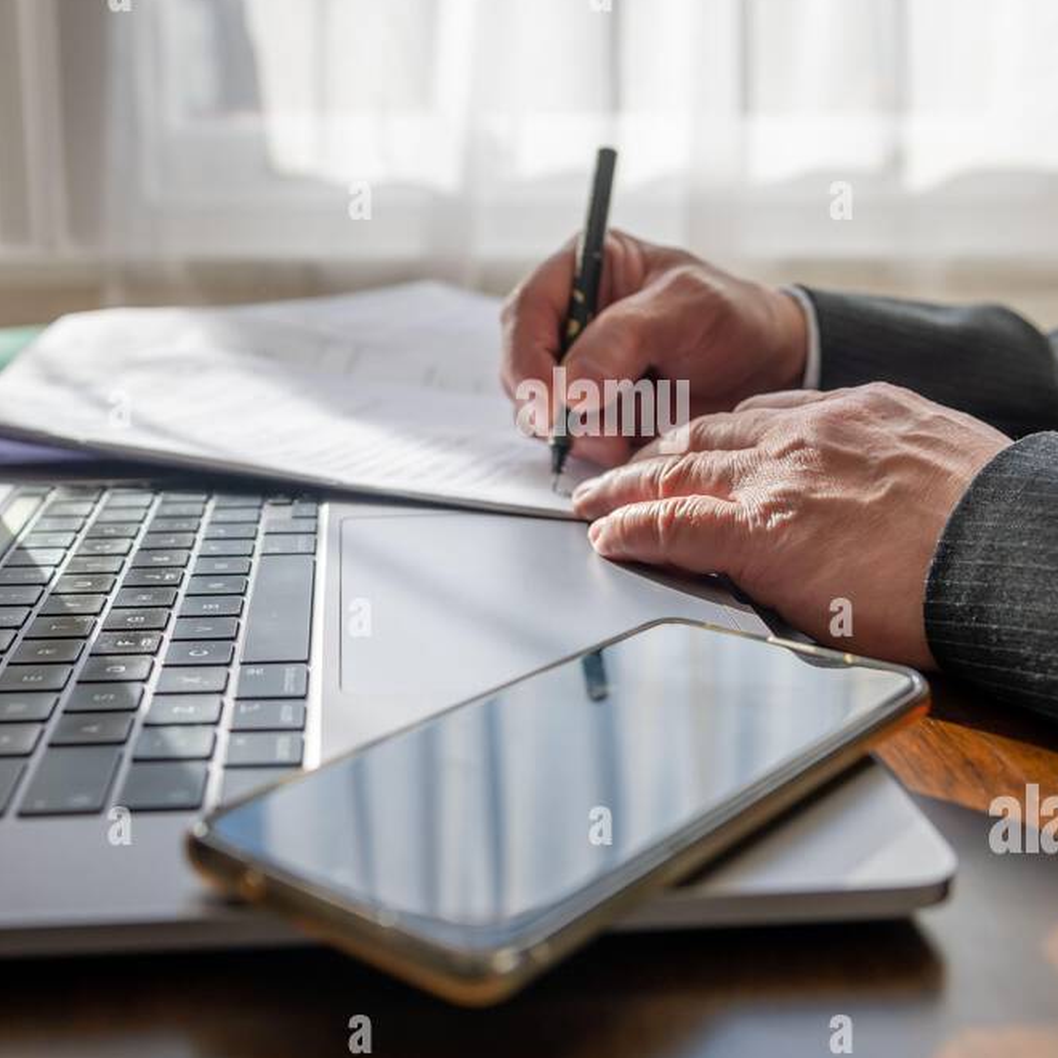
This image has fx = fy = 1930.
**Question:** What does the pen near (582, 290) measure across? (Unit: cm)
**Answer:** roughly 1.1 centimeters

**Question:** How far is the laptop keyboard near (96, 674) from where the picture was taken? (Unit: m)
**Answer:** roughly 0.452 meters

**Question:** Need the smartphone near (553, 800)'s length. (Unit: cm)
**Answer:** roughly 13.7 centimeters

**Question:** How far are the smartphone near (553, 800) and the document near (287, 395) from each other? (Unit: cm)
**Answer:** roughly 40.1 centimeters

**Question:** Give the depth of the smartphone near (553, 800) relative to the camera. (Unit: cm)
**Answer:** roughly 37.6 centimeters

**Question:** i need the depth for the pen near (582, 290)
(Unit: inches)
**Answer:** roughly 27.9 inches

